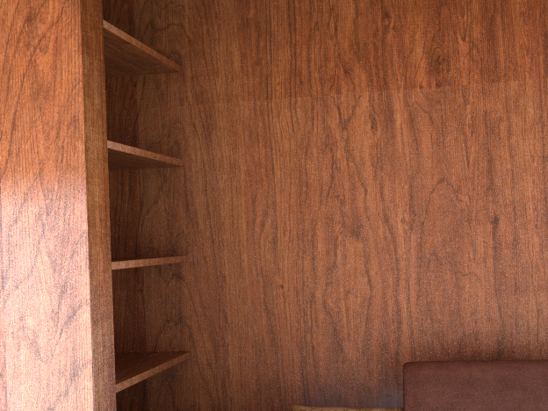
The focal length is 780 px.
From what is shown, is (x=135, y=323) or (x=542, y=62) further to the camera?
(x=135, y=323)

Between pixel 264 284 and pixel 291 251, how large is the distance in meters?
0.16

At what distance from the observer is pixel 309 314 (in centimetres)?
299

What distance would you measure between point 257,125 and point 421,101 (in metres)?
0.64

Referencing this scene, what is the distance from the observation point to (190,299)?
3.10 metres

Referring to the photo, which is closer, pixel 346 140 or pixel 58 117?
pixel 58 117

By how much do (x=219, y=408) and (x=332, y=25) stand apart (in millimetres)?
1553

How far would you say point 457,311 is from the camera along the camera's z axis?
2.86m

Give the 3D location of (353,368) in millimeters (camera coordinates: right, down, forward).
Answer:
(303, 619, 2941)

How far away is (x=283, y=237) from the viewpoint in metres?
3.02

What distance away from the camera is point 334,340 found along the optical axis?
2963mm

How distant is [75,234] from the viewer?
230 cm

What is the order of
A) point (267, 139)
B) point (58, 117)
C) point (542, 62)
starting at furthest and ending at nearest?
1. point (267, 139)
2. point (542, 62)
3. point (58, 117)

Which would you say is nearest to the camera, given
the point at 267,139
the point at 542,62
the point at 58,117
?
the point at 58,117

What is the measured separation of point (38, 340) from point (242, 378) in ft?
3.14

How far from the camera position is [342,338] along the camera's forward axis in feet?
9.70

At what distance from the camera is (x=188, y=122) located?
313 centimetres

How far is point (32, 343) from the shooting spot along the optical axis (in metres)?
2.32

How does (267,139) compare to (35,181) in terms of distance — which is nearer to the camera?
(35,181)

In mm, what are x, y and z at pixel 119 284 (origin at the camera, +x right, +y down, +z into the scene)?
(-619, 321, 3170)

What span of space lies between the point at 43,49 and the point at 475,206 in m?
1.59

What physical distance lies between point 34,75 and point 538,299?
188 cm

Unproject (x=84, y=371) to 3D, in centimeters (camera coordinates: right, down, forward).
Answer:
(-55, 48, 228)
